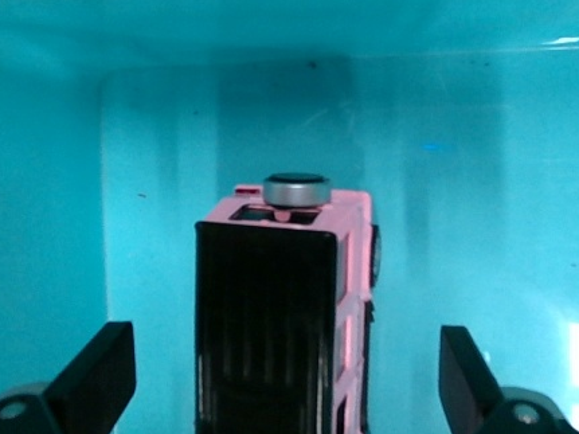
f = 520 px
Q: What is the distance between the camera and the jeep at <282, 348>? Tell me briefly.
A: The jeep at <282, 348> has a depth from the camera of 14.5 cm.
